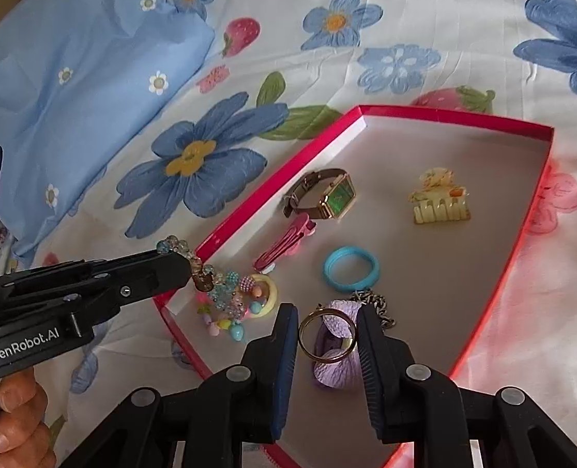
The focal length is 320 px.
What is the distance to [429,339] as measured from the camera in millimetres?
155

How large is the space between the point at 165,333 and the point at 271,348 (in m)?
0.187

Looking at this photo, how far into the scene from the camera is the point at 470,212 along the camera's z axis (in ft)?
0.647

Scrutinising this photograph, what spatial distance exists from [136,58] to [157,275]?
0.621 metres

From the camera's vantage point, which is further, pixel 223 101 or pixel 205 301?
pixel 223 101

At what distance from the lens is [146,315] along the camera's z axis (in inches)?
10.63

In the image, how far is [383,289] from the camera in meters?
0.190

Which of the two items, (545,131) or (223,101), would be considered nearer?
(545,131)

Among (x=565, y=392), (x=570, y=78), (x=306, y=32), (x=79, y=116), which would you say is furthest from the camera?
(x=79, y=116)

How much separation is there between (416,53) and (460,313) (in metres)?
0.338

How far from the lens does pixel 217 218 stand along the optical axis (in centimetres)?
32.9

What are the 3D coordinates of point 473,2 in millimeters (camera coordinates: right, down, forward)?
(251, -331, 305)

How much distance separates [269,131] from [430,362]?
32.6cm

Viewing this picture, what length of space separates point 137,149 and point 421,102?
483mm

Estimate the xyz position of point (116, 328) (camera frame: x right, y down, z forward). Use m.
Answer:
(-0.164, 0.088, 0.260)

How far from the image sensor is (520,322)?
136 mm

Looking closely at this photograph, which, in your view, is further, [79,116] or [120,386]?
[79,116]

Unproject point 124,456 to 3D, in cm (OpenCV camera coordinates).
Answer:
(-3.8, 4.9, 5.1)

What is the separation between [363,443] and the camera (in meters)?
0.131

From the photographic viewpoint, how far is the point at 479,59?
0.294 metres

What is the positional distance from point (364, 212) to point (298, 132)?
17.1 centimetres

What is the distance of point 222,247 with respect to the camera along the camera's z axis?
0.274m

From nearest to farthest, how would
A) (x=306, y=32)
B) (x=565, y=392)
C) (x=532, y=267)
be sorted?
(x=565, y=392) → (x=532, y=267) → (x=306, y=32)
